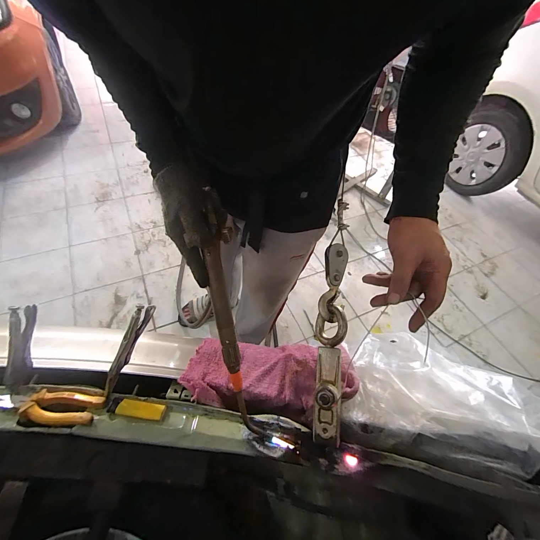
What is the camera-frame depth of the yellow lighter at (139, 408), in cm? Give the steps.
Opposite edges: (116, 405), (164, 414)
Real size across the view ≈ 7.4 cm
Size in the image = √((164 - 116)² + (414 - 405)²) = 49 px
Focal length ≈ 270 px
Depth = focal length · real size / size in the image = 270 · 7.4 / 49 = 40.8 cm
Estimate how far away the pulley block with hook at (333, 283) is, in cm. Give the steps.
Opposite edges: (334, 242), (332, 347)
Real size across the view ≈ 18.4 cm
Size in the image = √((334 - 332)² + (347 - 242)²) = 105 px
Depth = focal length · real size / size in the image = 270 · 18.4 / 105 = 47.3 cm
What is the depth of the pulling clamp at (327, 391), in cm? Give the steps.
Opposite edges: (329, 347), (325, 446)
Real size across the view ≈ 14.8 cm
Size in the image = √((329 - 325)² + (446 - 347)²) = 99 px
Depth = focal length · real size / size in the image = 270 · 14.8 / 99 = 40.4 cm
